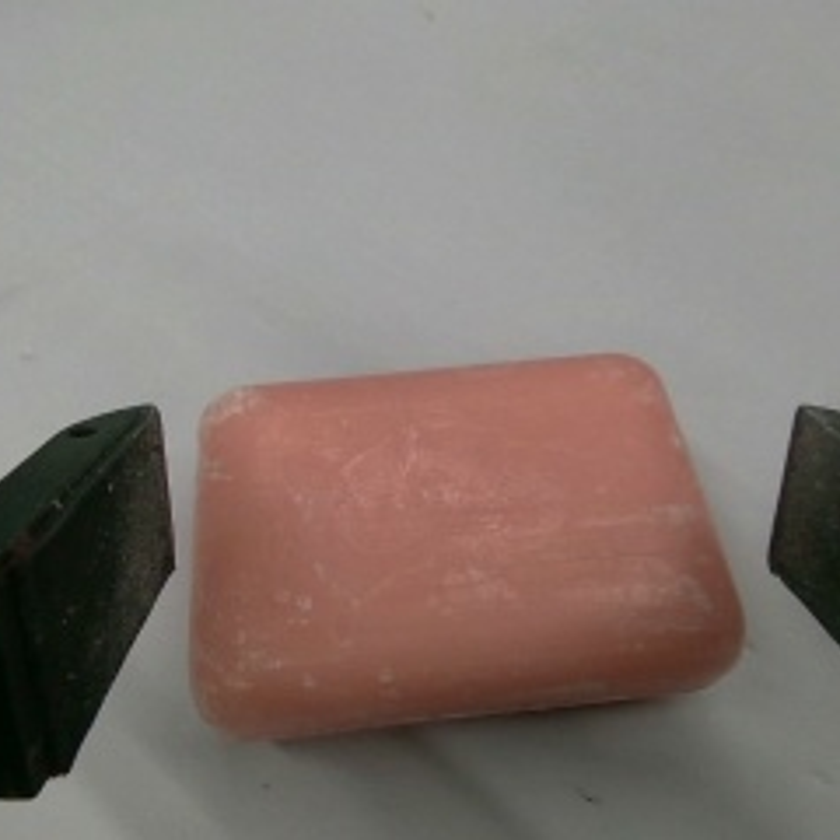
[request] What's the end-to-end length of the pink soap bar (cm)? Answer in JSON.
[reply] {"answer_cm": 7.4}
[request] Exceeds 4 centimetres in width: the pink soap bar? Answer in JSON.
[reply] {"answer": true}
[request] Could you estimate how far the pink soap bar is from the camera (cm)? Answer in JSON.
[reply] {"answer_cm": 10.7}
